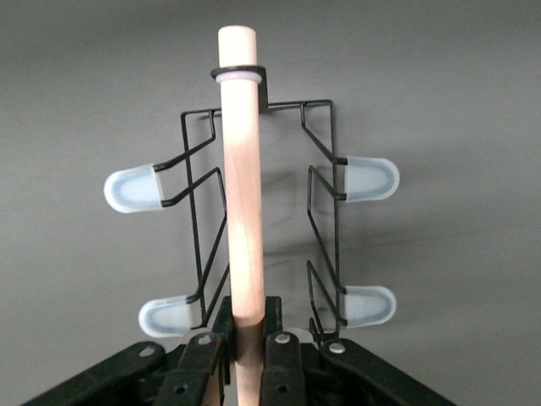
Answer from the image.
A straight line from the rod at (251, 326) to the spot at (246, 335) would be 4mm long.
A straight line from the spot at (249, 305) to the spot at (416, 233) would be 226mm long.
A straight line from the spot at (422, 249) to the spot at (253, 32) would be 263mm long.
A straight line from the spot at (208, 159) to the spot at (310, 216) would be 111mm long.
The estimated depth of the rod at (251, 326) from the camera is 136mm.
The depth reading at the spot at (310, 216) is 308mm.
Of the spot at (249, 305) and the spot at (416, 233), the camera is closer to the spot at (249, 305).
